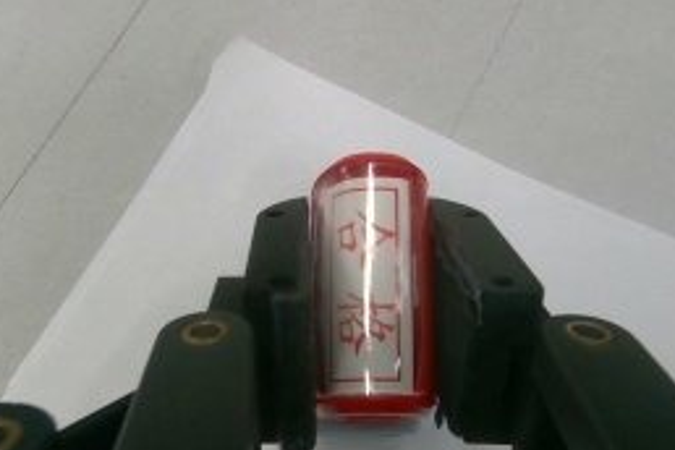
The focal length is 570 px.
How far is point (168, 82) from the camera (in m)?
0.149
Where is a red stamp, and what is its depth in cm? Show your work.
Position in the image: (370, 296)
Opposite edges: (367, 152), (376, 417)
Apparent size = sqrt((376 - 367)^2 + (417 - 152)^2) = 265 px
Real size: about 4.9 cm
Depth = focal length * real size / apparent size = 570 * 4.9 / 265 = 10.5 cm
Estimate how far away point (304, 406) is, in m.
0.090
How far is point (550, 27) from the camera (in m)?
0.152
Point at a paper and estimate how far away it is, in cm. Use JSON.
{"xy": [610, 291], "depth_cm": 13.3}
